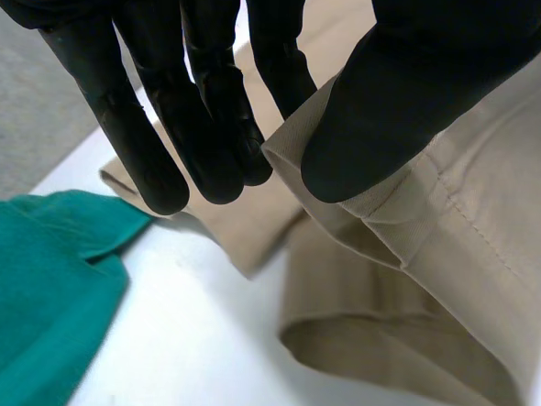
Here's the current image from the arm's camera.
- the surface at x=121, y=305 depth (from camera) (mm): 315
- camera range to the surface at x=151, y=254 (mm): 344
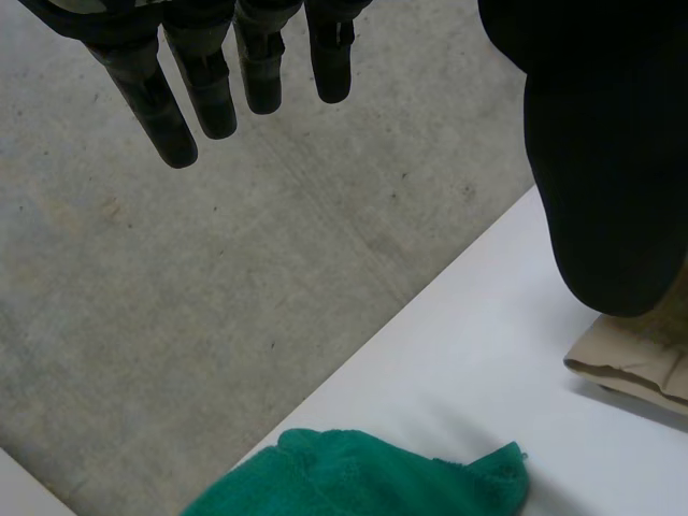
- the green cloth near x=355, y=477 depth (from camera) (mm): 320
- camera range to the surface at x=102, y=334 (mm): 606
